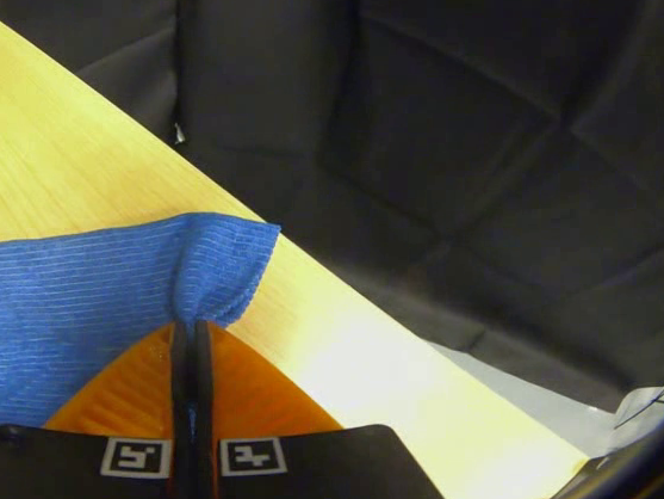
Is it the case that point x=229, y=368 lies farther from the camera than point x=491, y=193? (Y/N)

N

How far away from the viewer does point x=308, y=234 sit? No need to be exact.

28 inches

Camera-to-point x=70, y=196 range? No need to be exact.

7 inches

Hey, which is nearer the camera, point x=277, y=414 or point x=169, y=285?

point x=277, y=414

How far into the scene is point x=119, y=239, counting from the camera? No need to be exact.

6 inches

